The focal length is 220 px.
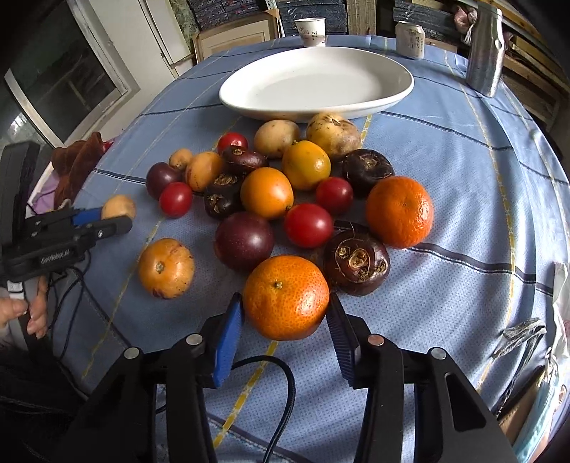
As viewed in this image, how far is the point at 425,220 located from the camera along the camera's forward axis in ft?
0.358

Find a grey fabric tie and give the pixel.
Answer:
(523,337)

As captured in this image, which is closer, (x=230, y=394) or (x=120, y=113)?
(x=230, y=394)

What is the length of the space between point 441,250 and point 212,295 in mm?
167

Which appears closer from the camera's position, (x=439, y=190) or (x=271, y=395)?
(x=271, y=395)

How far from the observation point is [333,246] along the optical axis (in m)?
0.127

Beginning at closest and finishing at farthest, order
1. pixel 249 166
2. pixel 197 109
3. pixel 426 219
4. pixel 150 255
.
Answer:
pixel 426 219 < pixel 150 255 < pixel 249 166 < pixel 197 109

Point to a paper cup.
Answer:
(311, 31)

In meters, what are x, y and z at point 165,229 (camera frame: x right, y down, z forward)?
(-0.117, -0.013, 0.189)

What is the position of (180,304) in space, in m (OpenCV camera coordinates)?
(-0.082, 0.048, 0.152)

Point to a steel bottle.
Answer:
[486, 50]

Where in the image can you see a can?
[411, 42]

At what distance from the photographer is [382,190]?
0.390 ft

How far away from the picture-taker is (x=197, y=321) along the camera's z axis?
0.143 meters

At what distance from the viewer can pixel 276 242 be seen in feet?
0.515

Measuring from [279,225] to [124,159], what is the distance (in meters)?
0.342

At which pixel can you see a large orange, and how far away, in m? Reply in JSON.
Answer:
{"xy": [285, 295], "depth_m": 0.099}

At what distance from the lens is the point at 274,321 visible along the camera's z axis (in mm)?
98

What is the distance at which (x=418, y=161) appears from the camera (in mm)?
164

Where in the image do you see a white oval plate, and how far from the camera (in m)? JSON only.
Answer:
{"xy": [317, 83], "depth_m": 0.243}

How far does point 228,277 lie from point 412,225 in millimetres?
126

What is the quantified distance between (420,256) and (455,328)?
0.186 feet

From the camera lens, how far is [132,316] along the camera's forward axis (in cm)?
15.6
